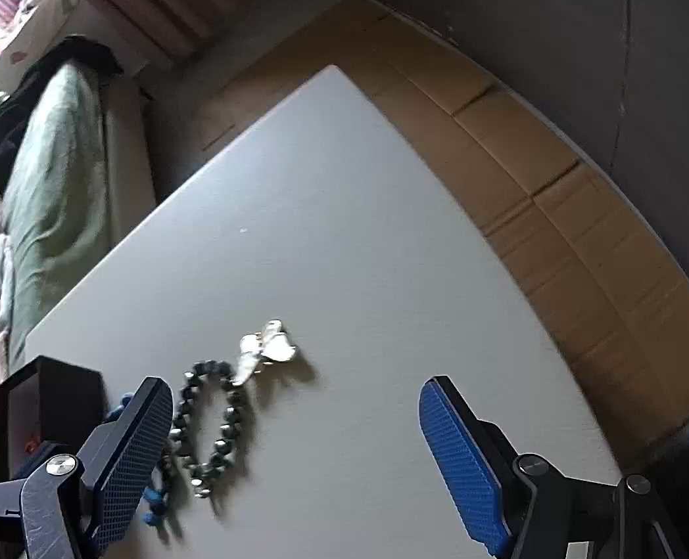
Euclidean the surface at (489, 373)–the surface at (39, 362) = 28.8 centimetres
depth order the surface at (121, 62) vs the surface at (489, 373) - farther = the surface at (121, 62)
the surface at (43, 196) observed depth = 54.8 centimetres
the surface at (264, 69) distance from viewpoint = 110.3 centimetres
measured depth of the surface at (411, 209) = 20.8 centimetres
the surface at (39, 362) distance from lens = 22.6 centimetres
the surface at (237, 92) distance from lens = 112.2 centimetres
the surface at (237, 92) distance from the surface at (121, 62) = 63.6 centimetres
